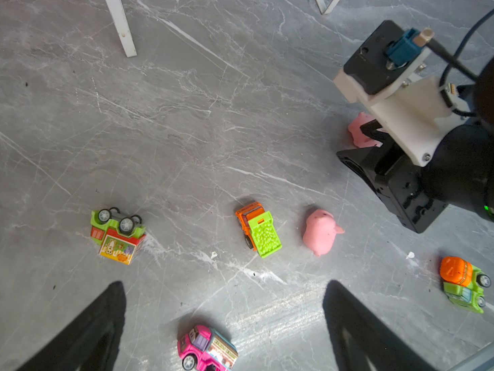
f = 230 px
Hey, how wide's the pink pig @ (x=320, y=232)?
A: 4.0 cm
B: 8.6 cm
A
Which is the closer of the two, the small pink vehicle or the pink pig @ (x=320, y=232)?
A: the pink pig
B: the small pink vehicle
B
